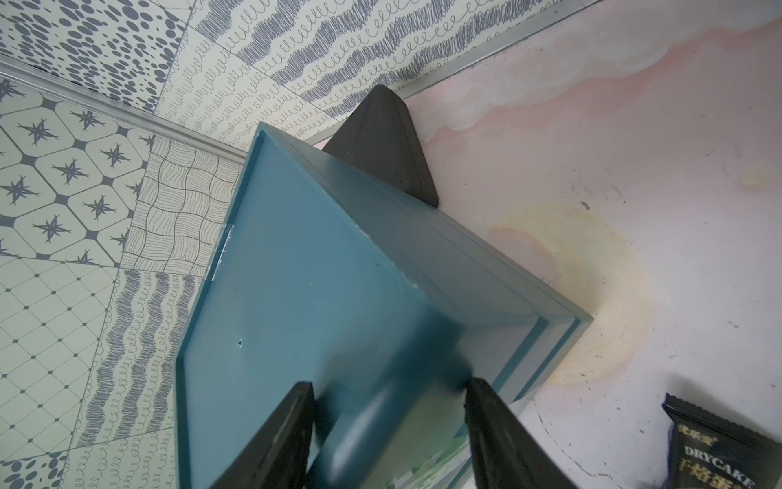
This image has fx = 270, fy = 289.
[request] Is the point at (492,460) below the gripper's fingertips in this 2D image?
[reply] yes
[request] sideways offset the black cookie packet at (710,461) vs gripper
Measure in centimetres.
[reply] right: 19.0 centimeters
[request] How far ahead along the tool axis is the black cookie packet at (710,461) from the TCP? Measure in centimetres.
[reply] 2.9 centimeters
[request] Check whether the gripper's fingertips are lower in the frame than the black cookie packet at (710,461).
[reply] no
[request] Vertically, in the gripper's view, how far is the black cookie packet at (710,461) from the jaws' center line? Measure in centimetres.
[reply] down: 9.4 centimeters
